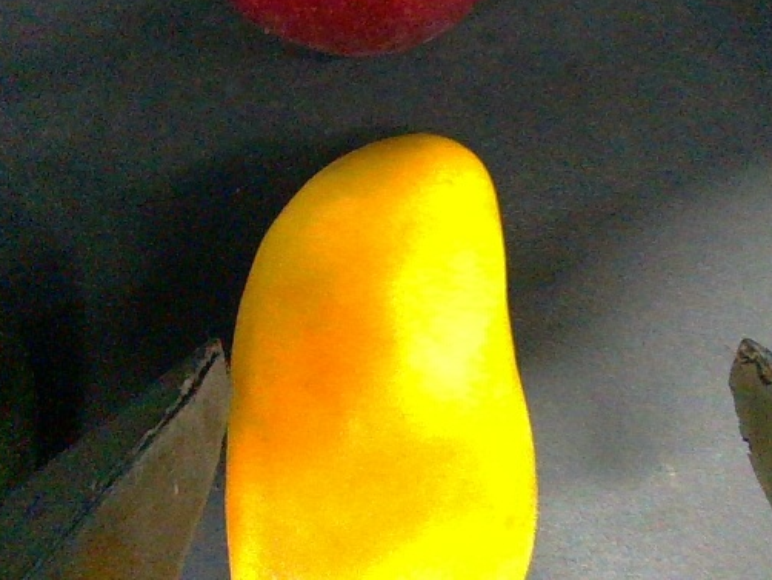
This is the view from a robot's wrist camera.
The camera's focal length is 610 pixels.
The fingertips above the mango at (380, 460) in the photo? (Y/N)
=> Y.
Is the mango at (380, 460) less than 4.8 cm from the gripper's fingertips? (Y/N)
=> Y.
